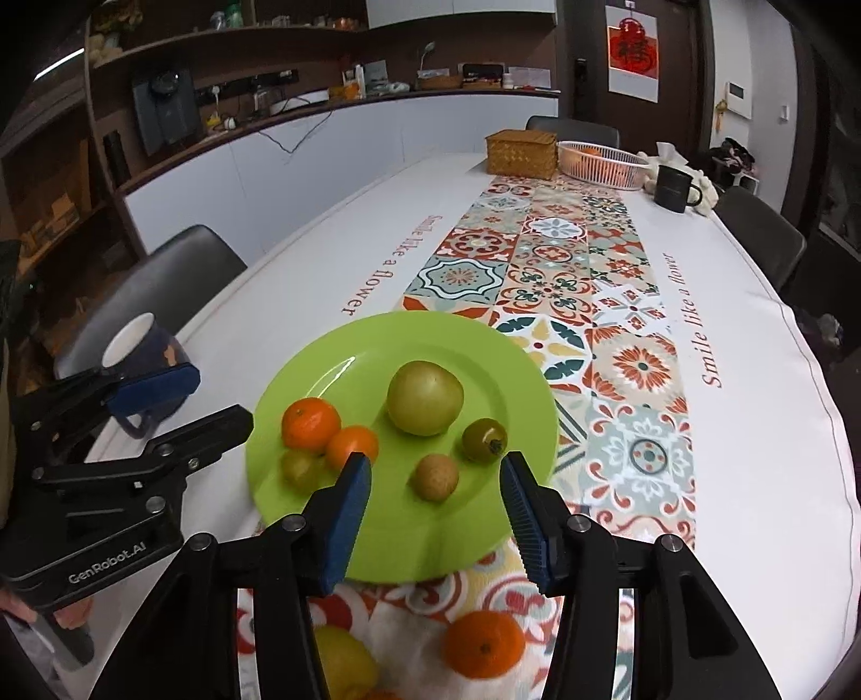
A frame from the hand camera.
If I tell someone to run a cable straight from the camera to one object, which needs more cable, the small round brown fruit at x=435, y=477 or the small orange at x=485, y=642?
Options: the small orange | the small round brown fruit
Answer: the small round brown fruit
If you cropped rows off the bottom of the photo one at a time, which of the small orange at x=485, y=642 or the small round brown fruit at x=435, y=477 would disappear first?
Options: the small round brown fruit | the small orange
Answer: the small orange
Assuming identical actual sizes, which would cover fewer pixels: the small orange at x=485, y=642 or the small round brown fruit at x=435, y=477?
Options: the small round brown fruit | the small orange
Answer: the small round brown fruit
